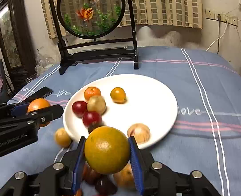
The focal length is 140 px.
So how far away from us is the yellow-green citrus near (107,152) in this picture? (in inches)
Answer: Somewhere near 3.4in.
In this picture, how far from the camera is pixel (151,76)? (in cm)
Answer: It's 44.3cm away.
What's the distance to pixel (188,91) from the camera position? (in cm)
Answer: Roughly 34.6cm from the viewpoint.
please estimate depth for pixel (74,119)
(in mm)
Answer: Somewhere near 297mm.
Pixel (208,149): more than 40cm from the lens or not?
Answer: no
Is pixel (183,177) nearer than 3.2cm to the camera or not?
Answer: no
